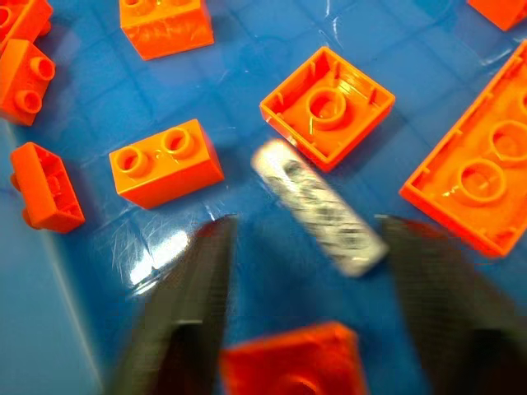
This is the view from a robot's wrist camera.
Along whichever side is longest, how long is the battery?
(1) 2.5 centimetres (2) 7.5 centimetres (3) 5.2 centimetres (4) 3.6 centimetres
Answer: (3) 5.2 centimetres
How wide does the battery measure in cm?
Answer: 1.5 centimetres.
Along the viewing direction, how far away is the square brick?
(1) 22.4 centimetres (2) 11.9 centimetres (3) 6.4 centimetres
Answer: (2) 11.9 centimetres
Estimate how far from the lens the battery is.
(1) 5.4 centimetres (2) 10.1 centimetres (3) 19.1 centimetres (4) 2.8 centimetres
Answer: (2) 10.1 centimetres
